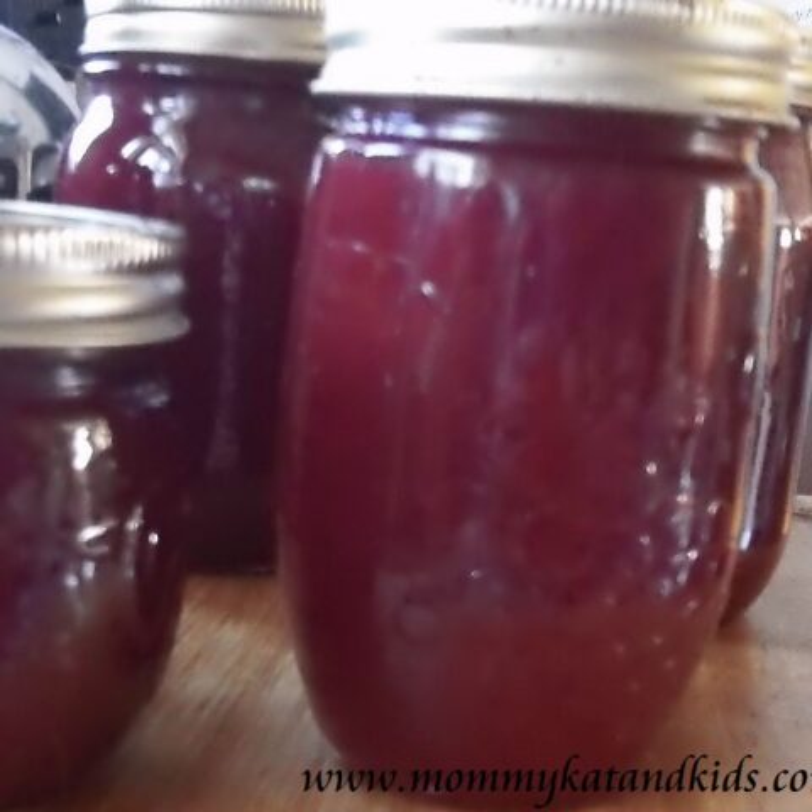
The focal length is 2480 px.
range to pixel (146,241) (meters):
0.39
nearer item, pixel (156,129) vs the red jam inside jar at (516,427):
red jam inside jar at (516,427)
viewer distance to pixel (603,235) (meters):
0.38
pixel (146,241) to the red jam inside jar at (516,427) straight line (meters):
0.07
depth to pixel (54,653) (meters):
0.38
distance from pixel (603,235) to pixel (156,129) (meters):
0.13
